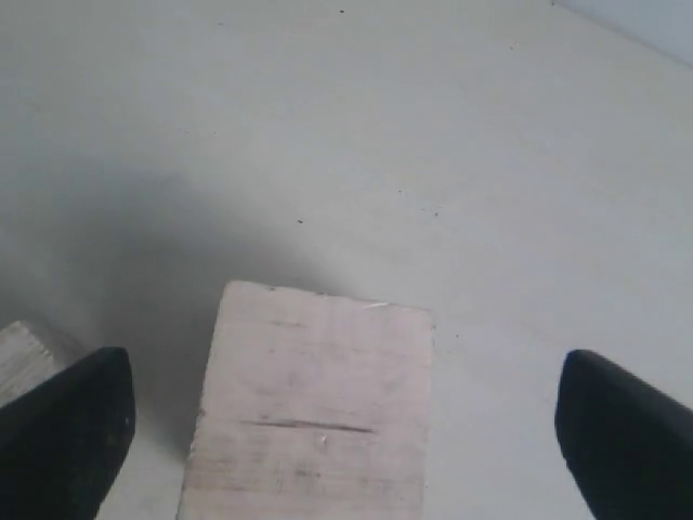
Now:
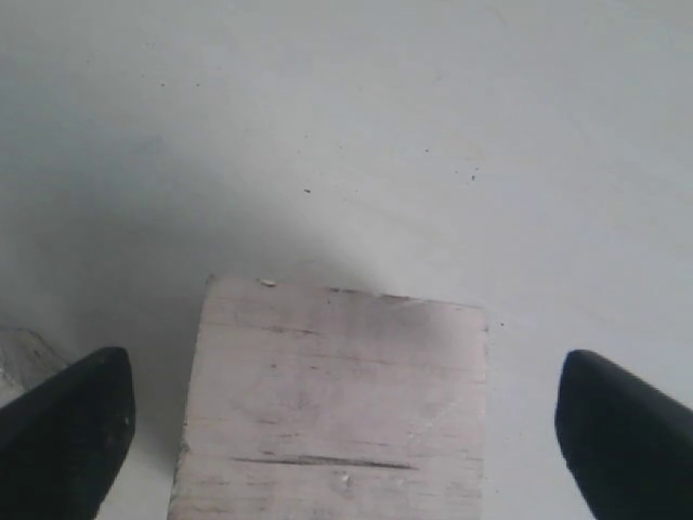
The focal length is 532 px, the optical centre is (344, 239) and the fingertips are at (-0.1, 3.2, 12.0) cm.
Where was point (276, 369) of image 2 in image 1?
[274, 354]
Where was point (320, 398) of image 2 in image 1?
[306, 376]
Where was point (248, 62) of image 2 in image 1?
[255, 116]
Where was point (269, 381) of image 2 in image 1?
[268, 363]
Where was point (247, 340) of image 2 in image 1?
[252, 331]
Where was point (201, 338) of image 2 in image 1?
[218, 329]
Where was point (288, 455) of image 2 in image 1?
[280, 419]
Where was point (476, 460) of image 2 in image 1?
[423, 427]
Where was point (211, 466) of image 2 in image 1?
[221, 426]
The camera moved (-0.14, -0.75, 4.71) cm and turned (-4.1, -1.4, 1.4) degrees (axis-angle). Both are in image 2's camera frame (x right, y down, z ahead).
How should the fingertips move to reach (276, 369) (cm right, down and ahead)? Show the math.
In image 1: (274, 354)
Lens distortion: small
With the camera's turn undone = (274, 354) rotated by (4.1, 1.4, -1.4) degrees = (290, 316)
Disparity in y = 316 - 369 = -53 px
Pixels from centre = 316 - 239 = 77 px
Depth = (focal length * move down - pixels from centre * move ahead) / disparity = (532 * (-0.75) - 77 * 4.71) / (-53) = (-399 - 362.67) / (-53) = -761.67 / (-53) = 14.4 cm
Right of the camera = (x - centre x) * depth / focal length = (276 - 344) * 14.4 / 532 = -1.8 cm
Down from the camera = (y - centre y) * depth / focal length = (369 - 239) * 14.4 / 532 = 3.5 cm
From the fingertips = (right, down, depth) - fingertips = (-1.8, 3.5, 14.4) - (-0.1, 3.2, 12.0) = (-1.7, 0.3, 2.4) cm
Would closing now pinch that exact spot? no
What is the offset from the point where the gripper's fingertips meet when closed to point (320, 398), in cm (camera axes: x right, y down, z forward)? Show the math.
In image 1: (306, 376)
Lens distortion: small
With the camera's turn undone = (306, 376) rotated by (4.1, 1.4, -1.4) degrees = (322, 337)
Disparity in y = 337 - 398 = -61 px
Pixels from centre = 337 - 239 = 98 px
Depth = (focal length * move down - pixels from centre * move ahead) / disparity = (532 * (-0.75) - 98 * 4.71) / (-61) = (-399 - 461.58) / (-61) = -860.58 / (-61) = 14.1 cm
Right of the camera = (x - centre x) * depth / focal length = (320 - 344) * 14.1 / 532 = -0.6 cm
Down from the camera = (y - centre y) * depth / focal length = (398 - 239) * 14.1 / 532 = 4.2 cm
From the fingertips = (right, down, depth) - fingertips = (-0.6, 4.2, 14.1) - (-0.1, 3.2, 12.0) = (-0.5, 1.0, 2.1) cm
Would closing now pinch that exact spot? no
